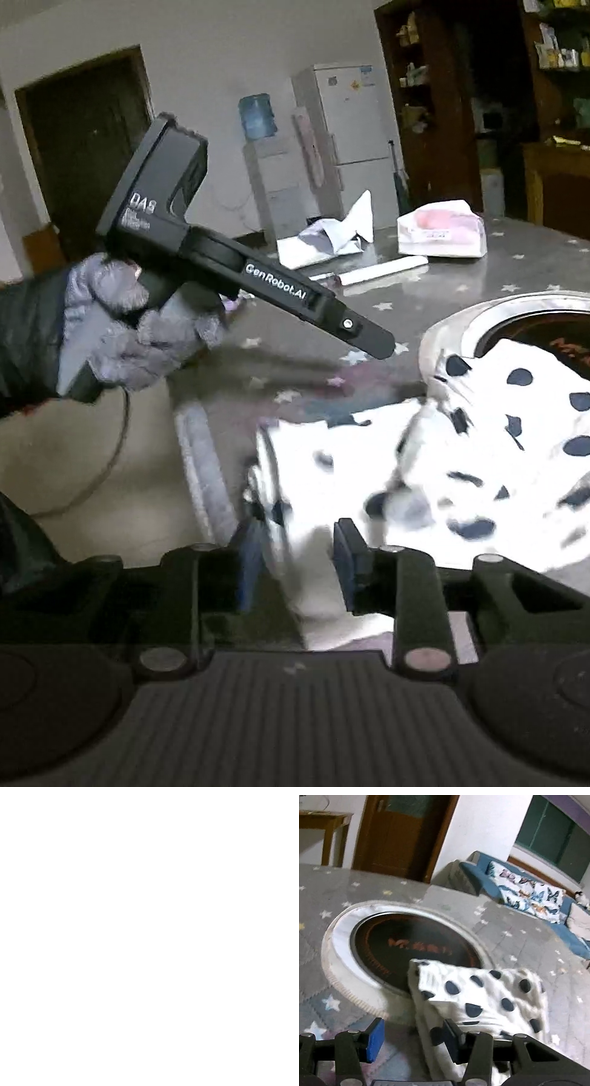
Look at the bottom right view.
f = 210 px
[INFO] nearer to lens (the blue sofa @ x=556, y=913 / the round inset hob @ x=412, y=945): The round inset hob.
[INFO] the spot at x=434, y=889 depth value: 638 mm.
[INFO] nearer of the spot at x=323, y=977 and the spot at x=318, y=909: The spot at x=323, y=977.
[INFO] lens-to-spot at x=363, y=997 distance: 233 mm.
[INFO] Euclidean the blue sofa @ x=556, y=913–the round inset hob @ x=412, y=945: 2593 mm.
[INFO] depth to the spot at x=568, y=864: 3180 mm.
